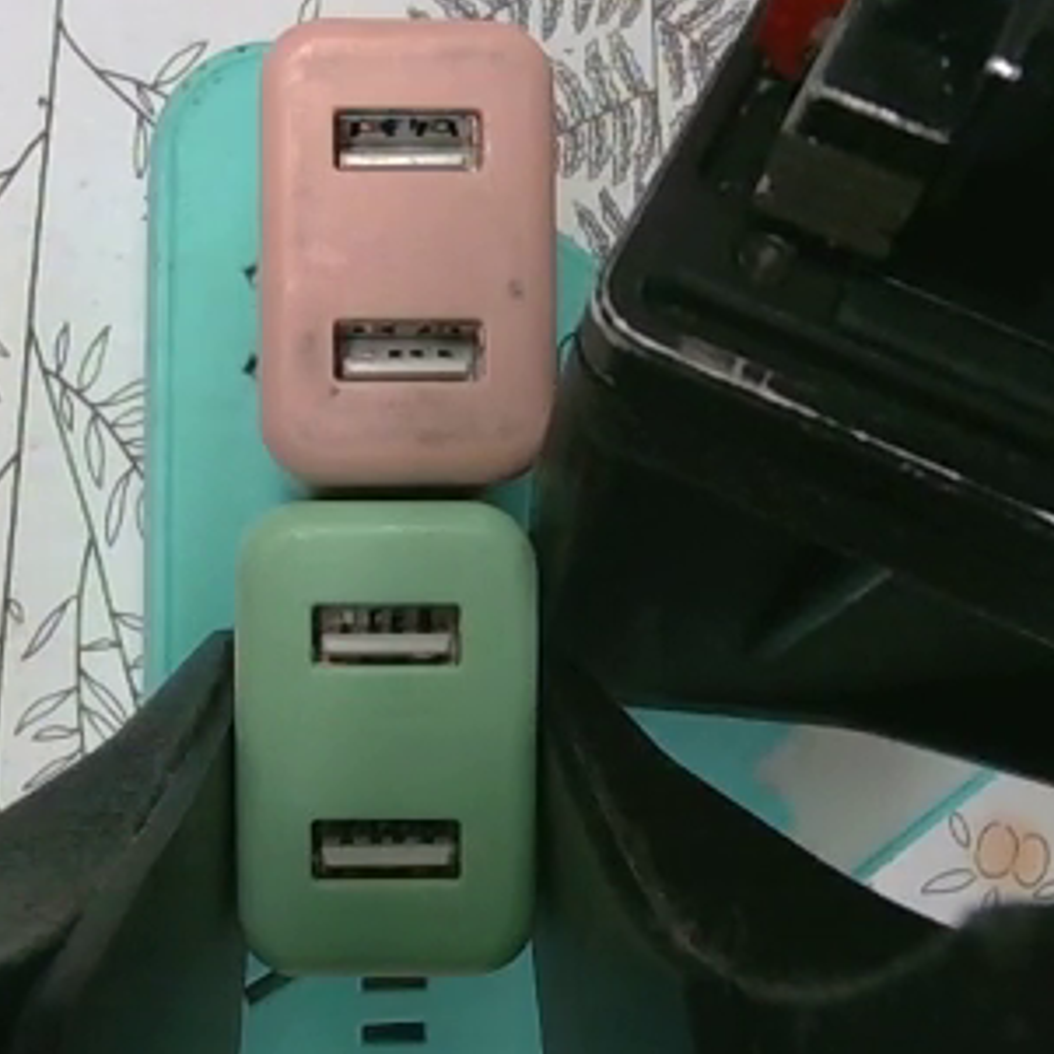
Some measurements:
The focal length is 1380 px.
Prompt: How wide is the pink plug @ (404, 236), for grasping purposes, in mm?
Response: about 25 mm

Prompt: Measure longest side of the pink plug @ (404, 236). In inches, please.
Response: about 1.5 in

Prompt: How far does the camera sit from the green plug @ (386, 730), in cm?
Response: about 11.5 cm

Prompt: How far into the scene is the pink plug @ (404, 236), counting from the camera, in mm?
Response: about 116 mm

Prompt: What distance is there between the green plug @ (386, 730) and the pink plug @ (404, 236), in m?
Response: about 0.041 m

